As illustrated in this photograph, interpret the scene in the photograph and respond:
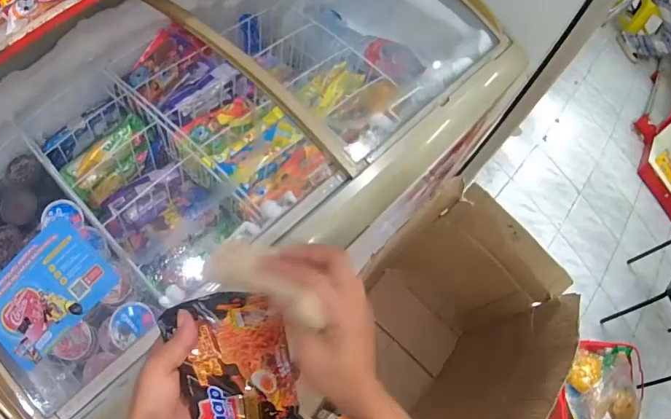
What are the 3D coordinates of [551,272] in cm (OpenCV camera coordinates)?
(34.3, 7.8, 63.7)

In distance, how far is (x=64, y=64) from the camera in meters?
0.692

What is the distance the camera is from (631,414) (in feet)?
3.717

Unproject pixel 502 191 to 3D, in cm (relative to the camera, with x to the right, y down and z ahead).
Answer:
(71.0, -10.1, 180.7)

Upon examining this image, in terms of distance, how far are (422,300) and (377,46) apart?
53.9cm

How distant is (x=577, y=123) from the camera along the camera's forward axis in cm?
211.4

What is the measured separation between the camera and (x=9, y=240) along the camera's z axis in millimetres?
651

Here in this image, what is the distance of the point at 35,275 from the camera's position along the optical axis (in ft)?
1.465

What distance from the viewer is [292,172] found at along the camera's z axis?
789 mm

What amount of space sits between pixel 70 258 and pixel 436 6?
0.852m

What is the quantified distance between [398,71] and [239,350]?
0.693 meters

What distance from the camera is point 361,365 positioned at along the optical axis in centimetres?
31.7

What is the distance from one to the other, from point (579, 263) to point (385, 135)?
152.8 centimetres

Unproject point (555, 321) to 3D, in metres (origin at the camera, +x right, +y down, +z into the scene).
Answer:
(0.363, 0.154, 0.642)

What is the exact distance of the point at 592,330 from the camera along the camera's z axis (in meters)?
1.702

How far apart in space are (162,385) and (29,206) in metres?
0.583

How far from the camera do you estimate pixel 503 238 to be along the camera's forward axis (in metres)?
0.669
